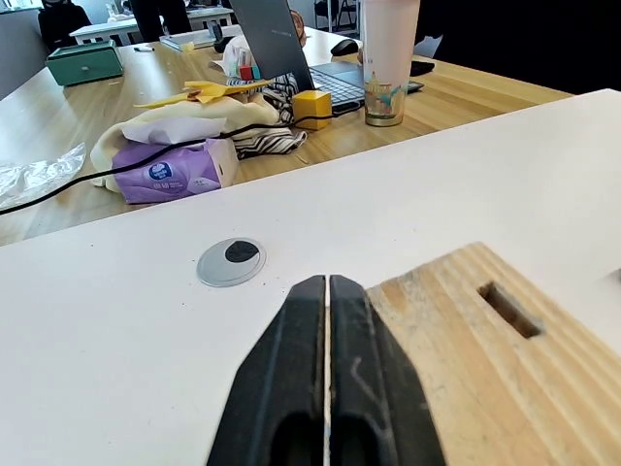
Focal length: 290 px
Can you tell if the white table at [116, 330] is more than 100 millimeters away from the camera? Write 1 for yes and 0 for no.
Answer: 1
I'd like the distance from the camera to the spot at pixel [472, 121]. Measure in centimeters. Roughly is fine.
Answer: 46 centimeters
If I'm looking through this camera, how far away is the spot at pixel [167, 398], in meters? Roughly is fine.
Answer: 0.18 meters
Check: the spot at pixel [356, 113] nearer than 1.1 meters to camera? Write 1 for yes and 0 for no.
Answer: 1
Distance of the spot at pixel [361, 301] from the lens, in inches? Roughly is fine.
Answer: 3 inches
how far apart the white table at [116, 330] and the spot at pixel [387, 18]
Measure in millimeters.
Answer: 463 millimeters
